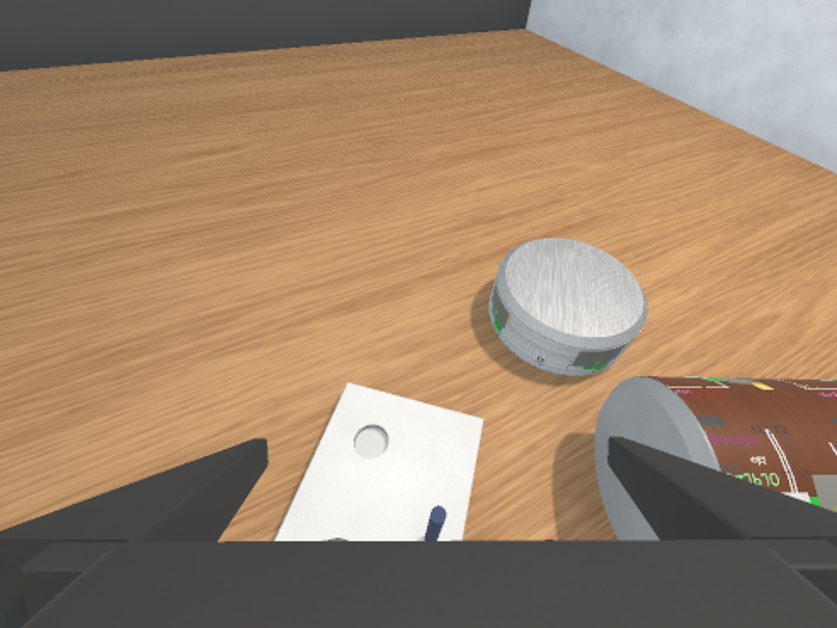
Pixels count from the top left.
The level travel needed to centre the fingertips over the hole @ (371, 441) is 35 mm.
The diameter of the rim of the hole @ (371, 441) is 16 mm.
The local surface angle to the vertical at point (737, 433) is 87 degrees.
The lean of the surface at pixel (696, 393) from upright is 61 degrees.
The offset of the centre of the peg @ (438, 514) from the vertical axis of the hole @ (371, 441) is 46 mm.
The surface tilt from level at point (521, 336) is 90 degrees.
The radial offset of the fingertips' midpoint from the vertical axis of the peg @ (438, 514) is 14 mm.
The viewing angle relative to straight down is 39 degrees.
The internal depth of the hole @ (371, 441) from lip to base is 4 mm.
